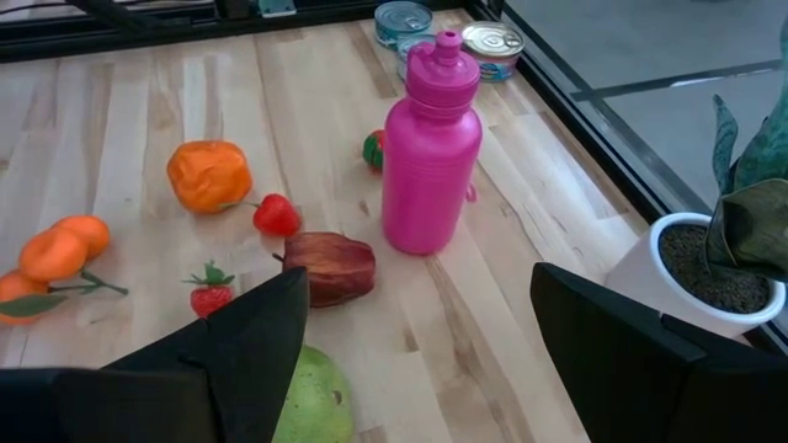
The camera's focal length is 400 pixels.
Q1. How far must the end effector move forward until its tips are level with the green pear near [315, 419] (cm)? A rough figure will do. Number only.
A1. 8

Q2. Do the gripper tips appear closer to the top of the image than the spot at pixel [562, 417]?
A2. yes

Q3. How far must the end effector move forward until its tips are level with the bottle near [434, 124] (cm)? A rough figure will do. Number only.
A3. 18

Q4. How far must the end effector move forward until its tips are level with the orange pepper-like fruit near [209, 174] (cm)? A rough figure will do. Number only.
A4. 25

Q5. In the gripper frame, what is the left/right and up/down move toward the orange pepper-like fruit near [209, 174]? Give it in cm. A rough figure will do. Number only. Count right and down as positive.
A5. (-17, 3)

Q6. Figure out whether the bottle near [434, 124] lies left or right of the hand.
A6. right

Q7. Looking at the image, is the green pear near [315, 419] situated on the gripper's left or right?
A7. left

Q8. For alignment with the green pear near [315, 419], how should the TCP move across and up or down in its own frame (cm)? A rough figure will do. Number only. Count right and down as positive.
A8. (-6, 14)

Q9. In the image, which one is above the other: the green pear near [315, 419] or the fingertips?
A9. the fingertips

